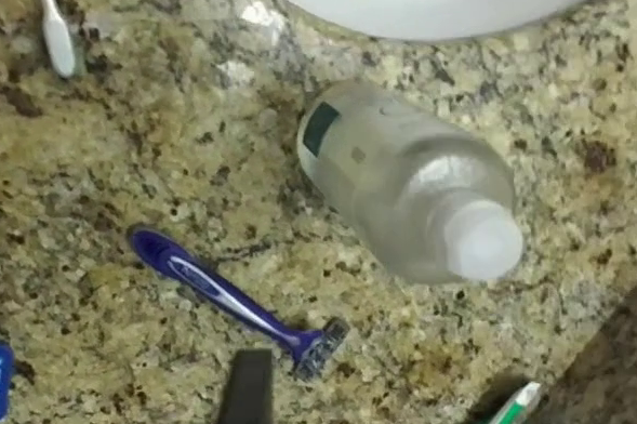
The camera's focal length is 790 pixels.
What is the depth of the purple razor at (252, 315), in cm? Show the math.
True span ~ 11.1 cm
Endpoints: (144, 262), (330, 354)
Span in pixels = sqrt((330 - 144)**2 + (354 - 262)**2) = 208 px
Depth = focal length * true span / span in pixels = 790 * 11.1 / 208 = 42.2 cm
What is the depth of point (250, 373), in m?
0.14
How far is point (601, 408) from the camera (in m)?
0.45
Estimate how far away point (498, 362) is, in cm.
47.1
